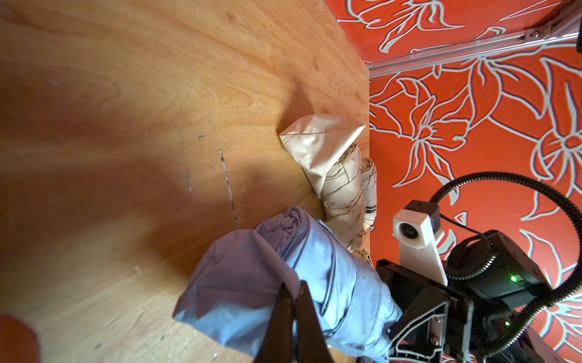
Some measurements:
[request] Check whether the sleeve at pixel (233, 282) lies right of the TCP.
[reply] no
